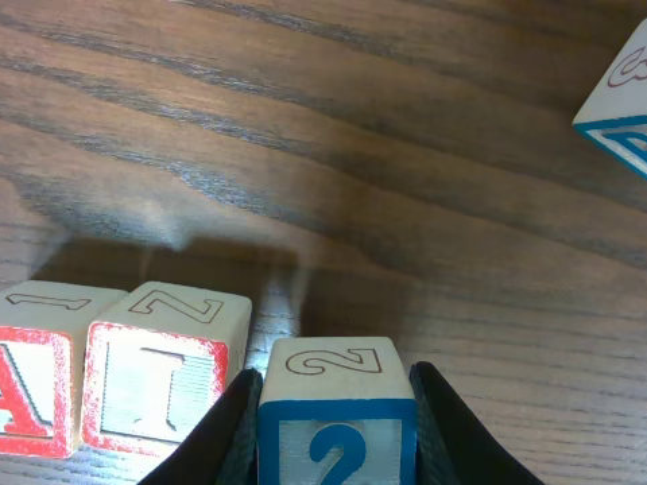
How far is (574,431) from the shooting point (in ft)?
0.426

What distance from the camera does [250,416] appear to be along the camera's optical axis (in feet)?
0.261

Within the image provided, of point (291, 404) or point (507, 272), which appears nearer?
point (291, 404)

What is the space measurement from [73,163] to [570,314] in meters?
0.142

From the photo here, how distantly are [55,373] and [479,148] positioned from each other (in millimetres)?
112

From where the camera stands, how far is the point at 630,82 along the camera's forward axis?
9.7 cm

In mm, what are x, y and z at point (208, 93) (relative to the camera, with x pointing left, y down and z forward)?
(29, -38, 111)

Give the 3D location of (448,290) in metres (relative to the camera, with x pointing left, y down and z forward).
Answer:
(-0.035, 0.013, 0.121)

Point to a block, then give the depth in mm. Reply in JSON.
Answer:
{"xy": [2, 391], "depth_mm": 93}

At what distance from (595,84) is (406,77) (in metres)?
0.049

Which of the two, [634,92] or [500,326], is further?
[500,326]

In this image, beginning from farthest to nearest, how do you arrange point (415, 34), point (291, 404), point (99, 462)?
point (99, 462) > point (415, 34) > point (291, 404)

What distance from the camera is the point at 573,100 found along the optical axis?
11.2cm

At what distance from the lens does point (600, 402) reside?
128 millimetres

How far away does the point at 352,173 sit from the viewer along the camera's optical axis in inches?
4.52

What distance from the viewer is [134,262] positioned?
0.119m

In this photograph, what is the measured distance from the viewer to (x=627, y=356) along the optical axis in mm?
125

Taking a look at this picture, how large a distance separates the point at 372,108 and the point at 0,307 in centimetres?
9.9
